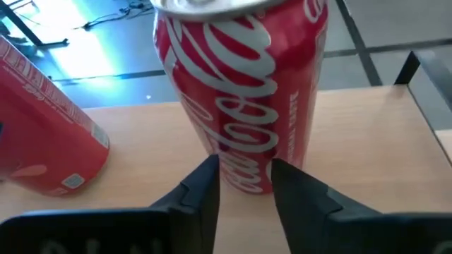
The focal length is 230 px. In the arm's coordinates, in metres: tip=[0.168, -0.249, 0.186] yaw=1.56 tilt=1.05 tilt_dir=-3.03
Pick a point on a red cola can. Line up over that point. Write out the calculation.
Red cola can: pixel (244, 92)
Spot straight below the gripper: (252, 166)
Gap right in the picture ~ 0.004 m
Gap up in the picture ~ 0.000 m
Picture right, in the arm's axes = (cos(yaw), sin(yaw)) = (cos(1.56), sin(1.56)) = (0.011, 1.000)
Picture up, in the arm's axes = (-sin(yaw), cos(yaw)) = (-1.000, 0.011)
Move = gap right * picture right + gap up * picture up = 0.004 * (0.011, 1.000) + 0.000 * (-1.000, 0.011) = (0.000, 0.004) m
Goal = tip + move = (0.168, -0.249) + (0.000, 0.004) = (0.168, -0.245) m
Length of the move = sqrt(0.000**2 + 0.004**2) = 0.004 m
Lined up to begin with (within 0.02 m)? 0.004 < 0.02, so yes
